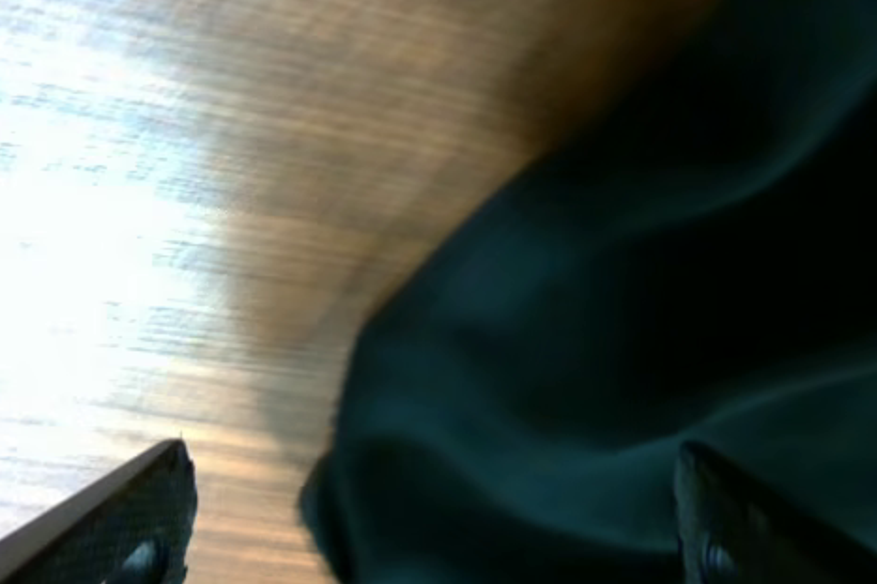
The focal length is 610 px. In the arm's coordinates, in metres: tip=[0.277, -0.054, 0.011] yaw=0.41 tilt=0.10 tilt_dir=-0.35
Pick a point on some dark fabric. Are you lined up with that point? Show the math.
Dark fabric: pixel (740, 282)
Spot straight below the gripper: (428, 400)
Offset right in the picture ≈ 0.051 m
Offset up in the picture ≈ 0.025 m
Picture right, in the arm's axes = (cos(yaw), sin(yaw)) = (cos(0.41), sin(0.41)) = (0.917, 0.399)
Picture up, in the arm's axes = (-sin(yaw), cos(yaw)) = (-0.399, 0.917)
Move = offset right × picture right + offset up × picture up = 0.051 × (0.917, 0.399) + 0.025 × (-0.399, 0.917) = (0.037, 0.043) m
Target = tip + move = (0.277, -0.054) + (0.037, 0.043) = (0.314, -0.011) m
Length of the move = √(0.037² + 0.043²) = 0.057 m
Lined up (within 0.02 m)? 0.057 ≥ 0.02, so no
